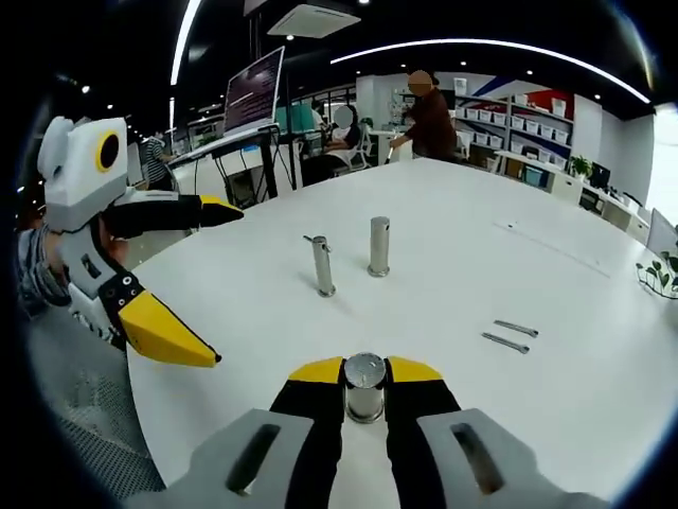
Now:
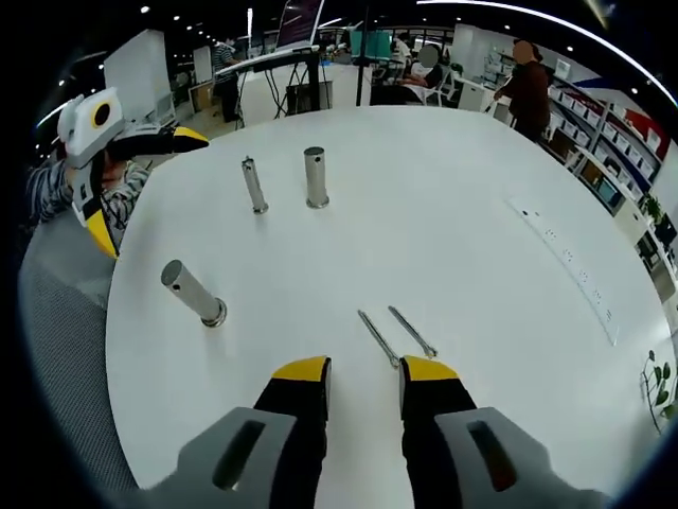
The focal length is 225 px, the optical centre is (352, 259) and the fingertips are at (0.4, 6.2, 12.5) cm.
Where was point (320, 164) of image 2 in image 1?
[387, 232]
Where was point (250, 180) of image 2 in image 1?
[320, 260]
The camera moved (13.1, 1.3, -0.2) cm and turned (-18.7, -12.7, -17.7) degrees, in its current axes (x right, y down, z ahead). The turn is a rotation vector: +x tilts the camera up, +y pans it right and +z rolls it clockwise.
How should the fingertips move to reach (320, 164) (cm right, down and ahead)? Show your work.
Same point in image 1: (387, 232)
Lens distortion: small
Corrected for the turn = (387, 232) rotated by (18.7, 12.7, 17.7) degrees = (467, 171)
Parallax in x = 467 - 320 = 147 px
Pixels from centre = 467 - 352 = 115 px
Depth = (focal length * move right - pixels from centre * move ahead) / parallax = (225 * 13.1 - 115 * (-0.2)) / 147 = (2947.5 - (-23)) / 147 = 2970.5 / 147 = 20.2 cm
Right of the camera ~ -3.1 cm
Down from the camera ~ -9.1 cm
Offset = (right, down, depth) - fingertips = (-3.1, -9.1, 20.2) - (0.4, 6.2, 12.5) = (-3.5, -15.3, 7.7) cm
Between the fingers? no
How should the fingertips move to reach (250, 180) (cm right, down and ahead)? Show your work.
Same point in image 1: (320, 260)
Lens distortion: too large to triangulate
Depth ~ 19.7 cm
Right of the camera ~ -10.1 cm
Down from the camera ~ -7.8 cm
Offset = (right, down, depth) - fingertips = (-10.1, -7.8, 19.7) - (0.4, 6.2, 12.5) = (-10.5, -14.0, 7.2) cm
Between the fingers? no
